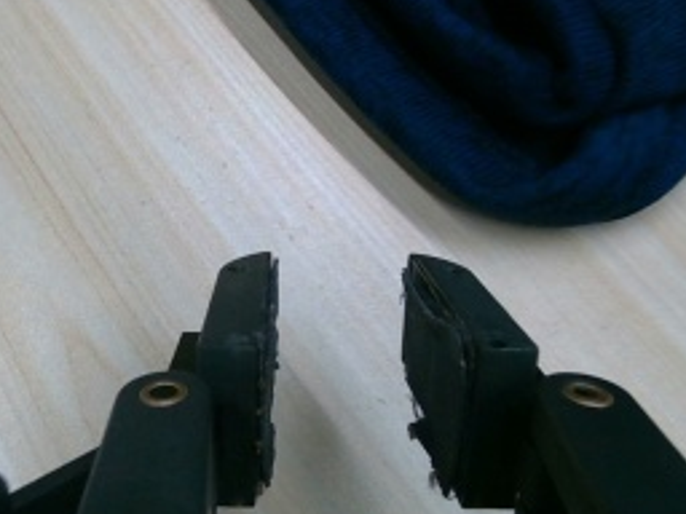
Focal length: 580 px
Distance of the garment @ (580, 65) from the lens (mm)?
154 mm
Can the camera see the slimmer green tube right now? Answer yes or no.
no
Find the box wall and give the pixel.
can't see any box wall
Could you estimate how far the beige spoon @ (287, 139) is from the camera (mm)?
no beige spoon visible
